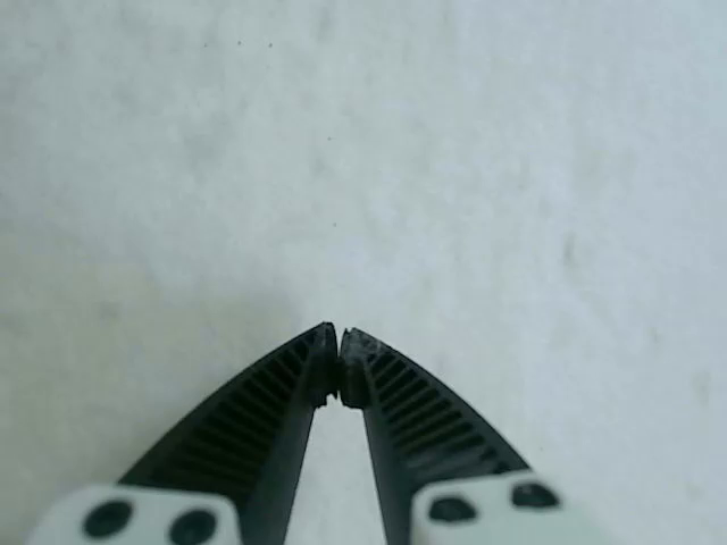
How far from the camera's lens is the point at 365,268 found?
0.589ft

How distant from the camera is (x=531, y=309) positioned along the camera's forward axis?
19.6cm

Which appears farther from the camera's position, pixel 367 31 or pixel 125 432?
pixel 367 31

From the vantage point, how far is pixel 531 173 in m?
0.206

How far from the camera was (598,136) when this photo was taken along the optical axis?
22.0 centimetres

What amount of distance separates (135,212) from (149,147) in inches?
0.88

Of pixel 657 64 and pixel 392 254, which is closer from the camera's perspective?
pixel 392 254

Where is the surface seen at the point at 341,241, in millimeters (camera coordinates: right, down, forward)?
(-12, -11, 179)

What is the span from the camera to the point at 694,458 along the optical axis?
206mm

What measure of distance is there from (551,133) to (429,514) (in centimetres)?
17.9

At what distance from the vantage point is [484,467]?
85 millimetres

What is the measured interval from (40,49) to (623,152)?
0.222m

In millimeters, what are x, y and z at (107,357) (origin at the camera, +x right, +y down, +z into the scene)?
(-79, 25, 152)

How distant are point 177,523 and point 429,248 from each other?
5.23 inches

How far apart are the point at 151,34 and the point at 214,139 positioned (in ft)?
0.133

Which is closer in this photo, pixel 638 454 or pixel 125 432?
pixel 125 432

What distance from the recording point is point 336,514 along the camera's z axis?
163 mm

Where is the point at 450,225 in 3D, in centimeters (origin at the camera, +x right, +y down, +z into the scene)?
(2.8, -1.8, 19.2)

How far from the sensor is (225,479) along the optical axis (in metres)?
0.084

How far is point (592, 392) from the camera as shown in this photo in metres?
0.197

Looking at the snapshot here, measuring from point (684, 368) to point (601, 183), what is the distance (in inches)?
3.29
